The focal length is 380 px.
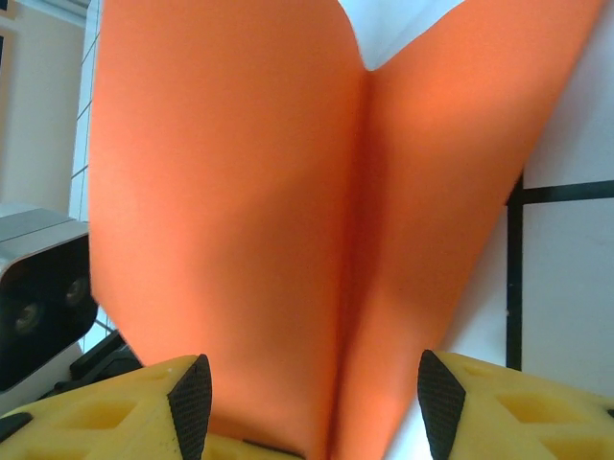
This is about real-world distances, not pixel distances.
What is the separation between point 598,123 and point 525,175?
0.019 meters

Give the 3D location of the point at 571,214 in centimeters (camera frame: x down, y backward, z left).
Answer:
(-0.5, -9.0, -6.3)

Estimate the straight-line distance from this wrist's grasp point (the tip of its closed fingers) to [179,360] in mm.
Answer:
32

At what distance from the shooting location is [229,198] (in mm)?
110

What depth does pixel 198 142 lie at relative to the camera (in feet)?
0.346

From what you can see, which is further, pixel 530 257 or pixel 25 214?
pixel 25 214

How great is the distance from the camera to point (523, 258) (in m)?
0.097

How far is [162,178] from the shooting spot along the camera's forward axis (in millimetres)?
107

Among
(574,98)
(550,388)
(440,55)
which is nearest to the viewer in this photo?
(550,388)

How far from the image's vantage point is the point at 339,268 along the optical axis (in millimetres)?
130

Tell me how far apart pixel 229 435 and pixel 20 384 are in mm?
72

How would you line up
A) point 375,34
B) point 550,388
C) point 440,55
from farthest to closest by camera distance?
1. point 375,34
2. point 440,55
3. point 550,388

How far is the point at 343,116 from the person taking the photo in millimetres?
120

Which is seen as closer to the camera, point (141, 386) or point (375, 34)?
point (141, 386)

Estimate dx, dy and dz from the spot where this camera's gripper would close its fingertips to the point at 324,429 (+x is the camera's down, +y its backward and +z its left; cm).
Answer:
(3.5, -4.1, -0.4)

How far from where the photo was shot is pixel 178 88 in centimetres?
10.1

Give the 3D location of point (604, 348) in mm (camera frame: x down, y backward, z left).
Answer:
(25, -83, -66)

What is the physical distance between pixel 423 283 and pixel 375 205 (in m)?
0.030

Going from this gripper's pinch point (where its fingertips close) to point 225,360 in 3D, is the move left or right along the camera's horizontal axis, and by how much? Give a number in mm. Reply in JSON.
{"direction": "left", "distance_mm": 29}

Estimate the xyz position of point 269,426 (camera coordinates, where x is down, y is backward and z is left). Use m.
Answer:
(0.067, -0.130, 0.013)

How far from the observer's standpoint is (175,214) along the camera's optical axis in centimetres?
11.0

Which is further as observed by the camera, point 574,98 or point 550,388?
point 574,98

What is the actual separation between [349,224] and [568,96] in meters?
0.070

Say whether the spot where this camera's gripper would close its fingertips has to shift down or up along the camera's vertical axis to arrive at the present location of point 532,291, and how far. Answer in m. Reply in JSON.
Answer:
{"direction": "up", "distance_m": 0.020}

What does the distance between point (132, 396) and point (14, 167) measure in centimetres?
73.1

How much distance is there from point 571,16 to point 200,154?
0.100 meters

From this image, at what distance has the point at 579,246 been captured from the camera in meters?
0.088
